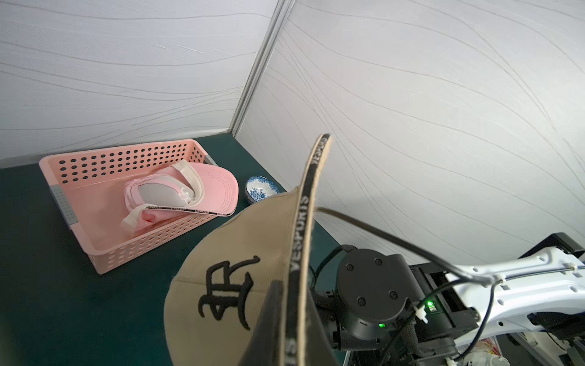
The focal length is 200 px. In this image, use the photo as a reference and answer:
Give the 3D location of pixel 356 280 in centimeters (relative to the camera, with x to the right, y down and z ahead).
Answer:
(6.0, 8.6, 18.3)

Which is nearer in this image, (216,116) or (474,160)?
(474,160)

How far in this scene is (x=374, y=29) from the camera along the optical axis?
0.56 metres

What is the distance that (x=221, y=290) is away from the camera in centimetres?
12.8

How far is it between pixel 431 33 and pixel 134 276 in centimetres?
81.3

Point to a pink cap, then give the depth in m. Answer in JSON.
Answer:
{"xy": [218, 190], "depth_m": 0.478}

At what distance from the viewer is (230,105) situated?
79.5 cm

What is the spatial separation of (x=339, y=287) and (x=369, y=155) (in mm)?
531

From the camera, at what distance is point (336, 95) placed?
0.65 metres

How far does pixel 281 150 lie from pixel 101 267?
0.59 metres

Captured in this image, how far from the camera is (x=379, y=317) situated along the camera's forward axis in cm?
16.4

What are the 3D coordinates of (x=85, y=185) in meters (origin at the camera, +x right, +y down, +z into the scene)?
(-0.420, 0.016, 0.422)

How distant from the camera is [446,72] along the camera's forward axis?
50.4 cm

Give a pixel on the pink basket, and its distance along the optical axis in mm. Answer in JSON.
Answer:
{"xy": [126, 159], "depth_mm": 458}

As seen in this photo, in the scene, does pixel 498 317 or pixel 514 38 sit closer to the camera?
pixel 498 317

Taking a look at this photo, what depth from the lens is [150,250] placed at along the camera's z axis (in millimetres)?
410

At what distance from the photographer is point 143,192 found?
41.2 centimetres

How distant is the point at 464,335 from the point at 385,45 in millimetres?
600

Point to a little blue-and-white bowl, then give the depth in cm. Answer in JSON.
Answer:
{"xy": [261, 190], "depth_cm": 66.5}

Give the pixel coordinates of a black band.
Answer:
[302, 222]

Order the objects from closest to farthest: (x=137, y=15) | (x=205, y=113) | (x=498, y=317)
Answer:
(x=498, y=317), (x=137, y=15), (x=205, y=113)
